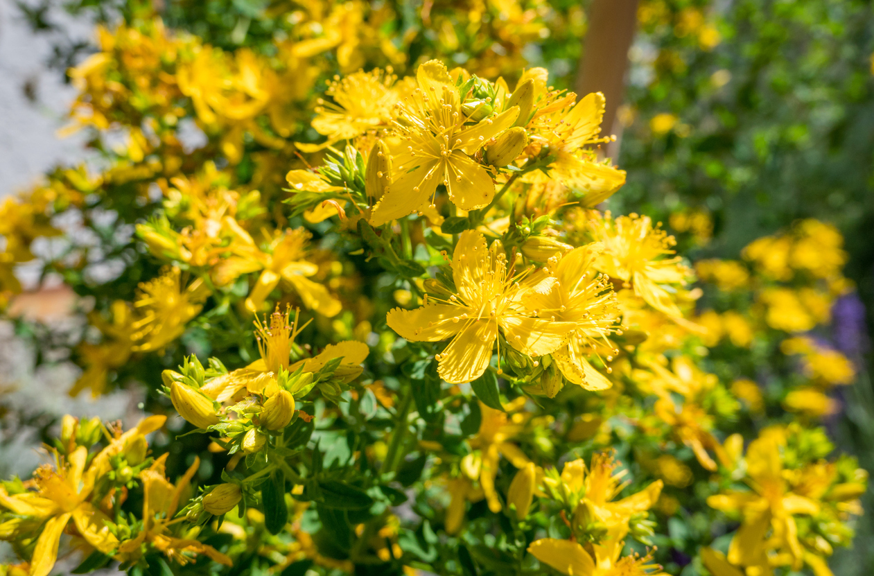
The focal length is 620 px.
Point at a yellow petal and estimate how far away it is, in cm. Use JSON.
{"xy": [425, 321], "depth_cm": 9.4}
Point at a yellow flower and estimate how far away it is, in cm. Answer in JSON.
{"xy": [481, 312], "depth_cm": 9.5}
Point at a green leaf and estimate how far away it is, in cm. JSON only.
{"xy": [274, 503], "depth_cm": 9.6}
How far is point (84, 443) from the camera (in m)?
0.117
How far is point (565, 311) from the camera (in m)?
0.097
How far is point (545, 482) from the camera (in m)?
0.111
